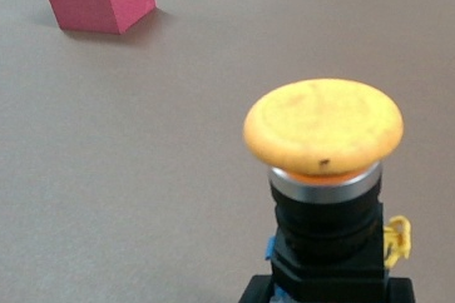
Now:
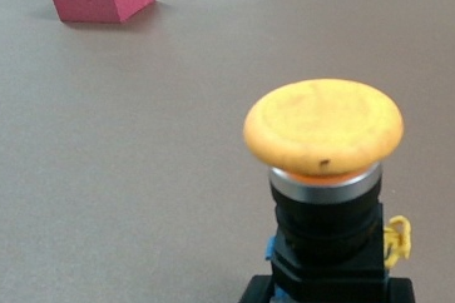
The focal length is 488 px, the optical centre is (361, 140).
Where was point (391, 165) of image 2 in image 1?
hidden
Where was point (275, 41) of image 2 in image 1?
[274, 65]
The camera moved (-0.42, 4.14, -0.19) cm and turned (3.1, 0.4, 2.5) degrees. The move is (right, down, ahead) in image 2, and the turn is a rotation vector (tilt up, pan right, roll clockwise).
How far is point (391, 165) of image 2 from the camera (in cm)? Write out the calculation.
In image 1: hidden, so can't triangulate
Estimated depth ≈ 24.1 cm
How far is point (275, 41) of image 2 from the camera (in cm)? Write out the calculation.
In image 1: (274, 65)
Lens distortion: small
With the camera's turn undone = (274, 65) rotated by (-3.1, -0.4, -2.5) degrees = (268, 96)
Disparity in y = 96 − 41 = 55 px
Pixels from centre = 96 − 140 = -44 px
Depth = (focal length × move down − pixels from centre × move ahead) ÷ disparity = (488 × 4.14 − (-44) × (-0.19)) ÷ 55 = (2020.32 − 8.36) ÷ 55 = 2011.96 ÷ 55 = 36.6 cm
